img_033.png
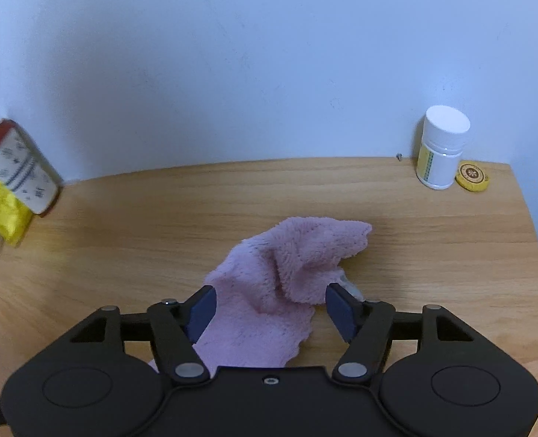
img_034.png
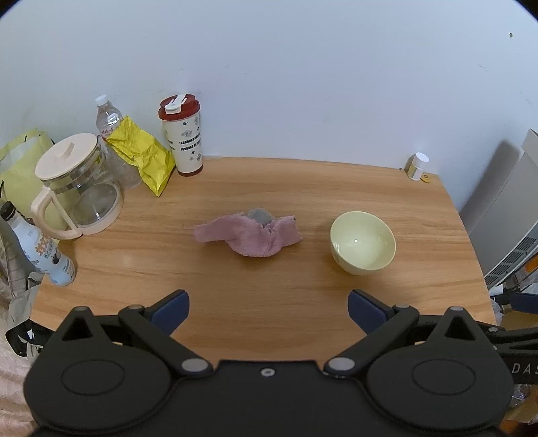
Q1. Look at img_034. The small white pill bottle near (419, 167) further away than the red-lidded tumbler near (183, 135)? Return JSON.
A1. {"value": true}

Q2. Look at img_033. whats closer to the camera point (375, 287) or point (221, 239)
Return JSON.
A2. {"value": "point (375, 287)"}

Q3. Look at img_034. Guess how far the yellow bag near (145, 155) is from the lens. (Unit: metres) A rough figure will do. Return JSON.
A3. {"value_m": 0.46}

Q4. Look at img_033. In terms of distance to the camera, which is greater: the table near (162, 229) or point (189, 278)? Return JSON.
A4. {"value": "table near (162, 229)"}

